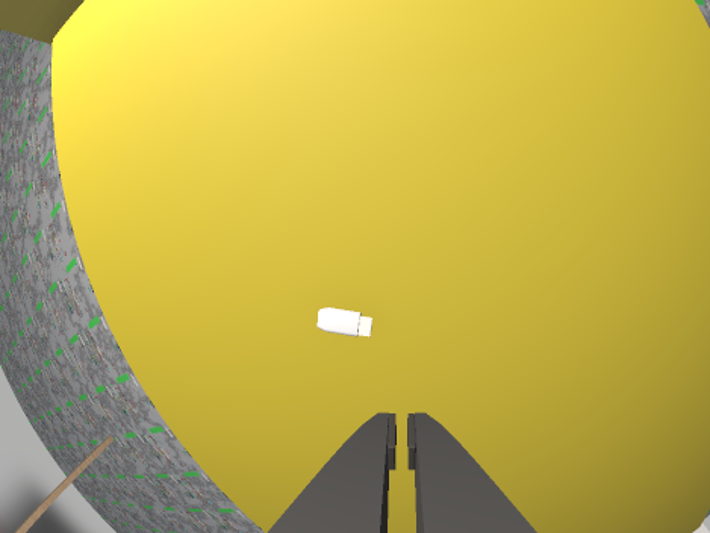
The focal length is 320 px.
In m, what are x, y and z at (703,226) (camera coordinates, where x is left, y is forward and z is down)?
(-0.326, 0.170, -0.040)

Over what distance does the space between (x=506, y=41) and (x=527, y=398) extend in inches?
11.44

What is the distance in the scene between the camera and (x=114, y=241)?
0.26 m

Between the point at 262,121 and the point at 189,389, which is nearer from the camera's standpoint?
the point at 262,121

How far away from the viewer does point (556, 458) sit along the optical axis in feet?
0.78

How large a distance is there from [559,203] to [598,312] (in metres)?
0.10

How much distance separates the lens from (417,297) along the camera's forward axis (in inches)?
8.86

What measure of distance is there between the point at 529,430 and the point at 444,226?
20.5cm

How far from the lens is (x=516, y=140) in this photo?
19.2 centimetres

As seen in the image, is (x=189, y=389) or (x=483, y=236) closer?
(x=483, y=236)

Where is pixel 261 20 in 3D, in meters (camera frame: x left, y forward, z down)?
(0.084, 0.199, -0.195)

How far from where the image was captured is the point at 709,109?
0.14 metres

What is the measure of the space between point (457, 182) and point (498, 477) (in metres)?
0.28

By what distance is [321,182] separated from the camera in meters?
0.22

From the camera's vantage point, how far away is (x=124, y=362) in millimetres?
1400

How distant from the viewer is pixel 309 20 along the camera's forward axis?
195mm

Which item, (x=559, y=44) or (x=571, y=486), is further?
(x=571, y=486)
